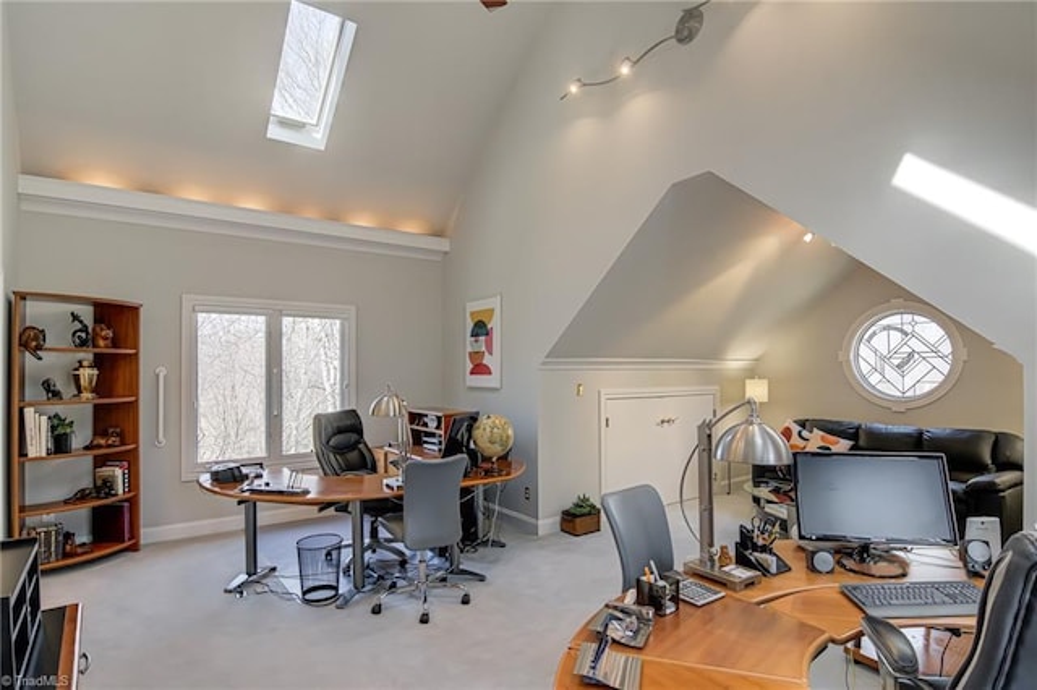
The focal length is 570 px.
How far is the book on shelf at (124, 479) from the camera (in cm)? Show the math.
Edge pixels: (116, 460), (116, 494)
True span ≈ 27.6 cm
Span in the image = 494 - 460 = 34 px
Distance from the camera = focal length * true span / span in the image = 570 * 27.6 / 34 = 462.7 cm
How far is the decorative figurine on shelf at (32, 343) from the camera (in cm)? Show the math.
Edge pixels: (35, 326), (35, 359)
True span ≈ 22.9 cm
Span in the image = 359 - 326 = 33 px
Distance from the camera = focal length * true span / span in the image = 570 * 22.9 / 33 = 395.5 cm
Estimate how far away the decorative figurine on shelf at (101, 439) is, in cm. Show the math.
Edge pixels: (84, 446), (122, 441)
True span ≈ 30.0 cm
Span in the image = sqrt((122 - 84)^2 + (446 - 441)^2) = 38 px
Distance from the camera = focal length * true span / span in the image = 570 * 30.0 / 38 = 450.0 cm
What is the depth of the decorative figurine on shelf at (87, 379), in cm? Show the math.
Edge pixels: (85, 359), (85, 399)
True span ≈ 31.0 cm
Span in the image = 399 - 359 = 40 px
Distance from the camera = focal length * true span / span in the image = 570 * 31.0 / 40 = 441.8 cm
